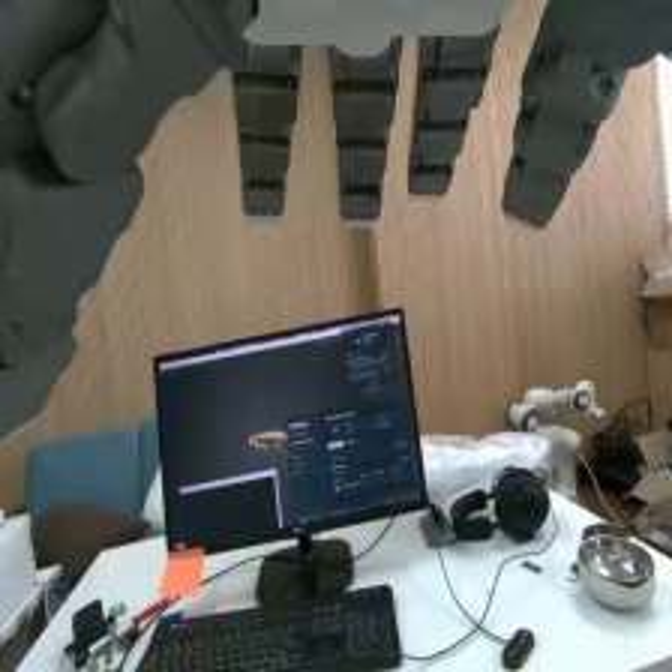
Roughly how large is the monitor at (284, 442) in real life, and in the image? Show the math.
Real span ≈ 53.4 cm
Edge pixels: (164, 457), (414, 426)
Span in pixels = sqrt((414 - 164)^2 + (457 - 426)^2) = 252 px
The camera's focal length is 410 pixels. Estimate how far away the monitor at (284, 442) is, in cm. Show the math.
Distance from the camera = focal length * real span / span in pixels = 410 * 53.4 / 252 = 86.9 cm
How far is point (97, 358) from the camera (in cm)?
243.2
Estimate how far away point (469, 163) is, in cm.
259.1
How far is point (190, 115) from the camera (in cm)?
249.8
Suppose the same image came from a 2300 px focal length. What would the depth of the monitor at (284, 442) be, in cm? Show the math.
Distance from the camera = focal length * real span / span in pixels = 2300 * 53.4 / 252 = 487.4 cm
